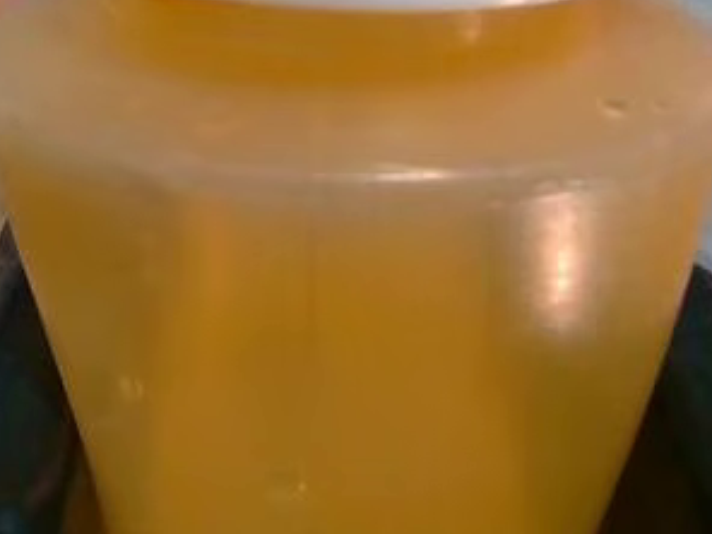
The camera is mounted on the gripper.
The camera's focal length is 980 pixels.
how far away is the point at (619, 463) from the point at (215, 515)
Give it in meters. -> 0.027 meters
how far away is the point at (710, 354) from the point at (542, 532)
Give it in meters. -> 0.016 meters
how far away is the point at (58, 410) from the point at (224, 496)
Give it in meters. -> 0.012 meters
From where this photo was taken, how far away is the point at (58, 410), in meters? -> 0.062 meters
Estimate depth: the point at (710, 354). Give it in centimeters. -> 6.7 centimeters
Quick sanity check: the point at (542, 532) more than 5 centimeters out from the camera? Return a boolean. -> True
